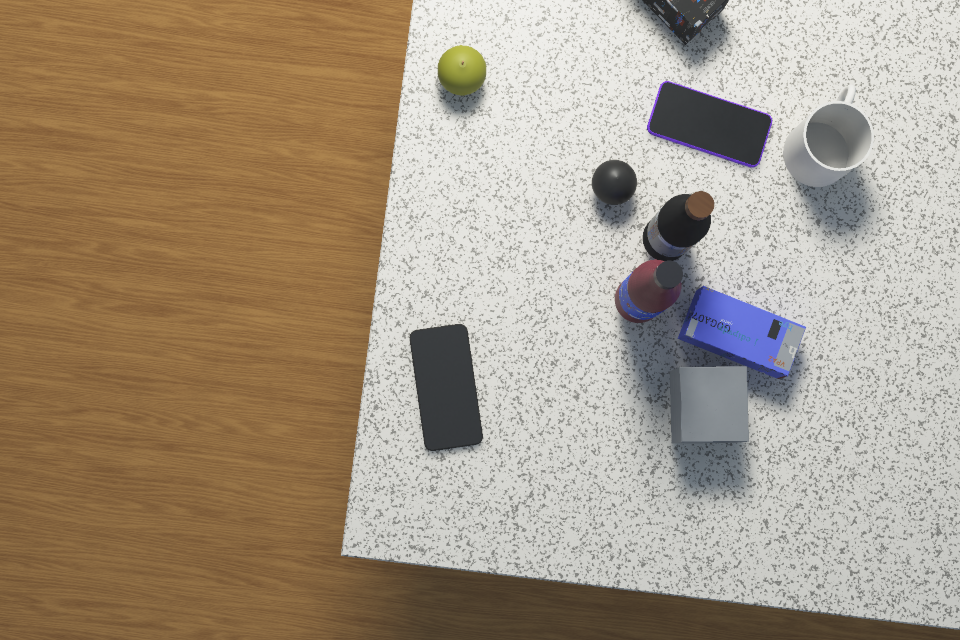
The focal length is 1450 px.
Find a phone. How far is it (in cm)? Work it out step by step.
Location: (709, 124)
Opposite edges: (654, 105), (765, 142)
Apparent span = √((765 - 654)² + (142 - 105)²) = 117 px
Real span ≈ 14.9 cm
Depth = focal length × real span / apparent span = 1450 × 14.9 / 117 = 184.7 cm
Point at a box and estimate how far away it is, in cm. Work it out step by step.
Location: (709, 405)
Opposite edges: (671, 405), (747, 404)
Apparent span = √((747 - 671)² + (405 - 404)²) = 76 px
Real span ≈ 9.1 cm
Depth = focal length × real span / apparent span = 1450 × 9.1 / 76 = 173.6 cm
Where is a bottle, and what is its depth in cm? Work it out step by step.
Location: (678, 225)
Opposite edges: (662, 207), (697, 242)
Apparent span = √((697 - 662)² + (242 - 207)²) = 49 px
Real span ≈ 5.8 cm
Depth = focal length × real span / apparent span = 1450 × 5.8 / 49 = 171.6 cm
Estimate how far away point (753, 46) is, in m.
1.86
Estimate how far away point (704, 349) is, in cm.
181.9
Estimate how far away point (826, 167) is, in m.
1.75
